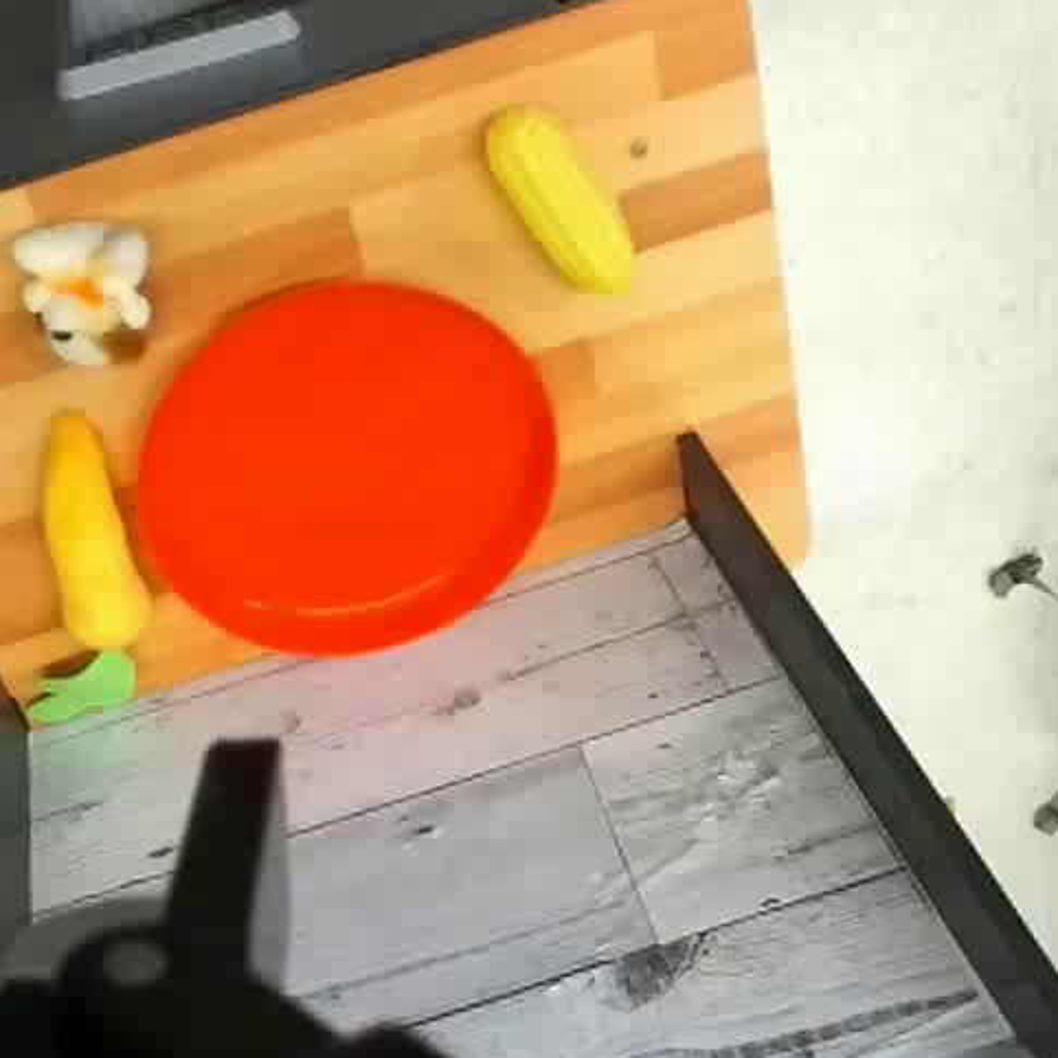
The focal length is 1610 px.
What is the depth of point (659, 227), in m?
0.67
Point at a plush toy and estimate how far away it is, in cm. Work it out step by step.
Pixel: (80, 288)
Edges: (79, 222), (84, 364)
Size in pixels = sqrt((84 - 79)^2 + (364 - 222)^2) = 142 px
Physical size: about 5.6 cm
Distance from the camera = focal length * physical size / size in pixels = 1610 * 5.6 / 142 = 63.5 cm
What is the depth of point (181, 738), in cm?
71.4
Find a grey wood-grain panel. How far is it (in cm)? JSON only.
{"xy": [457, 876], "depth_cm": 61.7}
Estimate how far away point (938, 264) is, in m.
1.29
